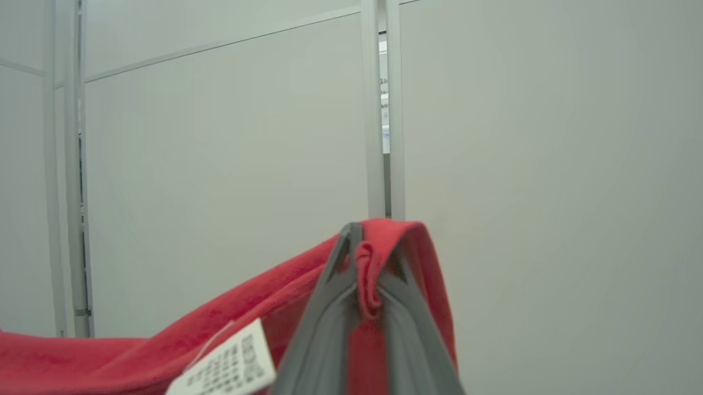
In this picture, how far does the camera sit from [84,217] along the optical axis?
105.7cm

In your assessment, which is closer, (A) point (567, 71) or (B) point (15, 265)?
(A) point (567, 71)

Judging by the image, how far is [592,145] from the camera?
60.6 cm

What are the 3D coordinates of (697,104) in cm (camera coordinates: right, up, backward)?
(60.5, 16.4, -54.7)

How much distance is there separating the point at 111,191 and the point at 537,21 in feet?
3.986

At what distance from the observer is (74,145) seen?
1.032 m

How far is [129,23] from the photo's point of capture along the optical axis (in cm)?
99.4

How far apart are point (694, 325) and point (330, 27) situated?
0.937 metres

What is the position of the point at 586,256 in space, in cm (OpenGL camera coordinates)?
(44.4, -11.1, -60.9)

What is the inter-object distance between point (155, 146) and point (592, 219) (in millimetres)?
1098

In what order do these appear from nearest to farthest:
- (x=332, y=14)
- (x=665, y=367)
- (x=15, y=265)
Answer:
1. (x=665, y=367)
2. (x=332, y=14)
3. (x=15, y=265)

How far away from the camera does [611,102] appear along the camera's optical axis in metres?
0.595

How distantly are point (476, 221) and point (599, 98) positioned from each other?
32.0 cm

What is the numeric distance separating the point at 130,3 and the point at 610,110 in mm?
1288

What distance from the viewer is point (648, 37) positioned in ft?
1.881

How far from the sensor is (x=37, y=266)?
93.3cm

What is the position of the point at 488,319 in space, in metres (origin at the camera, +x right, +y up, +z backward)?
(0.281, -0.252, -0.670)

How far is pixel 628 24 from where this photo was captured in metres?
0.584

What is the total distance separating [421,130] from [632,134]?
0.387 metres

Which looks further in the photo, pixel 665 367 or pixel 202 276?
pixel 202 276

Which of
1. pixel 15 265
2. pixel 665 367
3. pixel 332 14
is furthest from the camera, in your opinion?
pixel 15 265

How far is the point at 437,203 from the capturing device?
709 mm

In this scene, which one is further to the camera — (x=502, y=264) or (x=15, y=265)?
(x=15, y=265)
